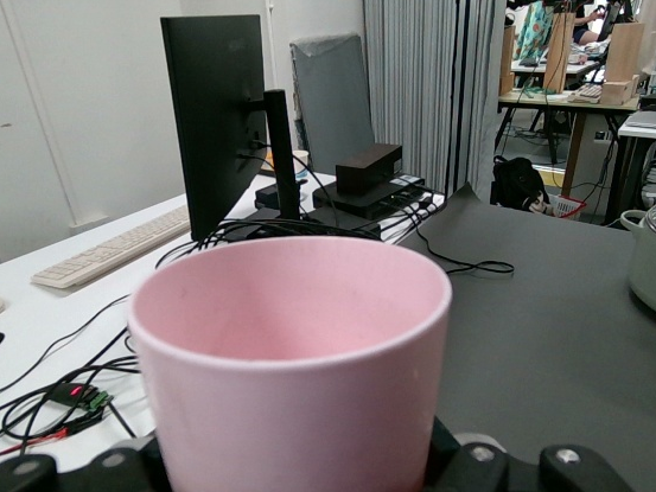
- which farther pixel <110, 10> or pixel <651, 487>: Pixel <110, 10>.
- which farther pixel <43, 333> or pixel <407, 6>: Pixel <407, 6>.
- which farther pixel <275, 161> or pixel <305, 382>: Pixel <275, 161>.
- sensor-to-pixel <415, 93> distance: 236.7 centimeters.
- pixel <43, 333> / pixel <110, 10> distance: 181.6 centimeters.
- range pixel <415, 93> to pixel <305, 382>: 247.5 centimeters.
